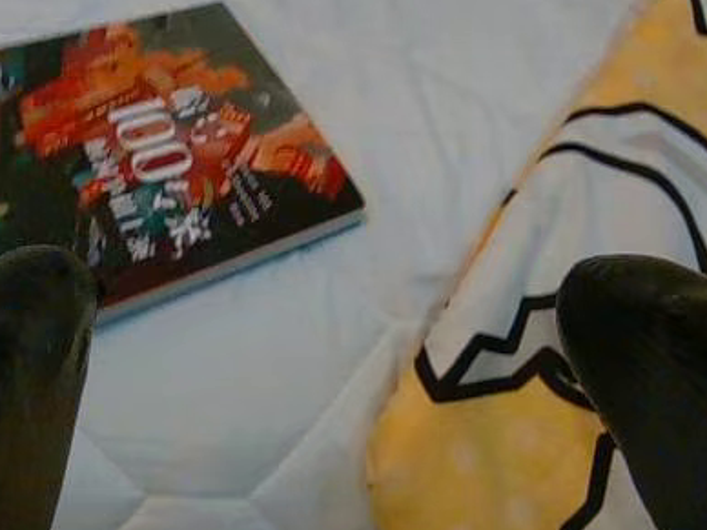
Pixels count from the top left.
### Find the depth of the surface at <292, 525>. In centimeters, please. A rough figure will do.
28 cm.

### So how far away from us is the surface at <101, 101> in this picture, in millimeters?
322 mm.

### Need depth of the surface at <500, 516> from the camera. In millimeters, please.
276 mm.

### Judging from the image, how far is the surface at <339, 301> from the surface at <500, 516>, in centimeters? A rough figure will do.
10 cm.

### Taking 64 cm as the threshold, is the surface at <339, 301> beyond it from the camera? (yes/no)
No.

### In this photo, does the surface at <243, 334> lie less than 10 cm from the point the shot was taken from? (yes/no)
No.

